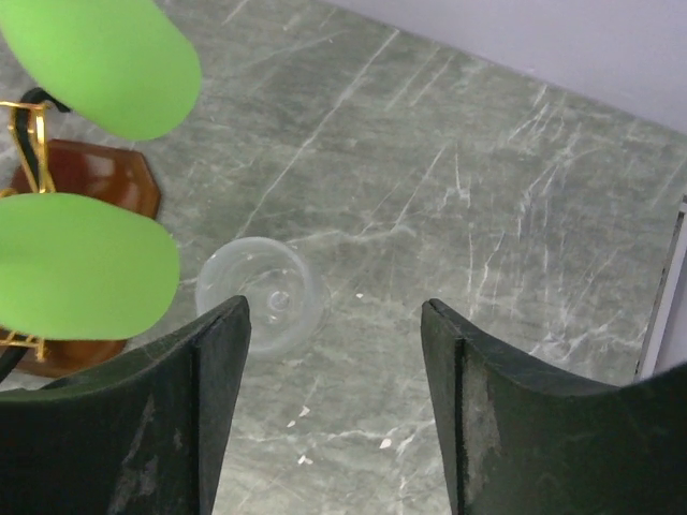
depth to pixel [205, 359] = 10.6cm
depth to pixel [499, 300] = 39.4cm
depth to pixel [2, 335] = 35.8cm
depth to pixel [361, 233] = 40.1cm
